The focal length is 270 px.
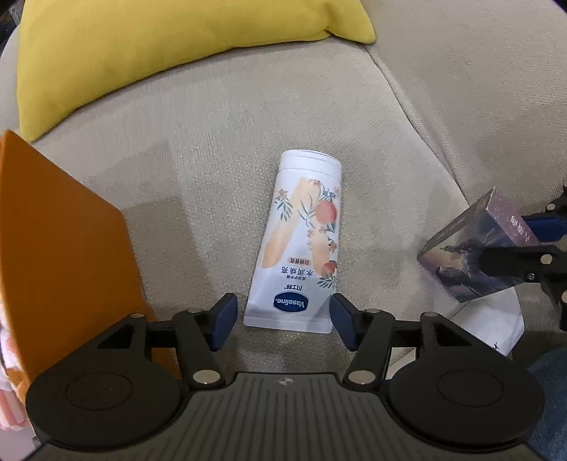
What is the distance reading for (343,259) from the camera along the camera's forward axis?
6.69 inches

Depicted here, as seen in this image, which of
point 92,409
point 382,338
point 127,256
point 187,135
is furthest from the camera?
point 187,135

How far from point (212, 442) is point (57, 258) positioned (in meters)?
0.09

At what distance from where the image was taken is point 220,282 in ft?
0.51

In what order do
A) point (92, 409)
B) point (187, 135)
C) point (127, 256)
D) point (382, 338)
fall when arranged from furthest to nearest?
point (187, 135), point (127, 256), point (382, 338), point (92, 409)

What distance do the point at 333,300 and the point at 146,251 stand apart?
0.391 feet

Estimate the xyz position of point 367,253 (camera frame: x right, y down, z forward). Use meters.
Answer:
(0.056, 0.011, 0.173)

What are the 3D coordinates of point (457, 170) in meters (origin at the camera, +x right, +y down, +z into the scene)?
(0.156, -0.060, 0.194)

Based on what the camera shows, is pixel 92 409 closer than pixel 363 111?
Yes

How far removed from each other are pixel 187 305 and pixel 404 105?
9.77 inches

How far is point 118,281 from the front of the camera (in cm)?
12.0

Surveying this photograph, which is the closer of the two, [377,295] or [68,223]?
[68,223]

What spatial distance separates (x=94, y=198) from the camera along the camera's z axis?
0.394 feet

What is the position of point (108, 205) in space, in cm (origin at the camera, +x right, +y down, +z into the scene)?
(-10.9, -1.9, 13.7)

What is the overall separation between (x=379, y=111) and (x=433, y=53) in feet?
0.28

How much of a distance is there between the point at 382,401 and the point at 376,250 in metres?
0.13

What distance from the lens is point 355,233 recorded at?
17.5 cm

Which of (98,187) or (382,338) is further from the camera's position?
(98,187)

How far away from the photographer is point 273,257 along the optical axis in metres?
0.15

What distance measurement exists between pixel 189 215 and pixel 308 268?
0.08m

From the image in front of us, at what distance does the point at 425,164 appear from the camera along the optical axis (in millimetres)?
197

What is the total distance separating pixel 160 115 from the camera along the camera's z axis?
0.582 feet

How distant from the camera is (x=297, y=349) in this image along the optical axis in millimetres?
151
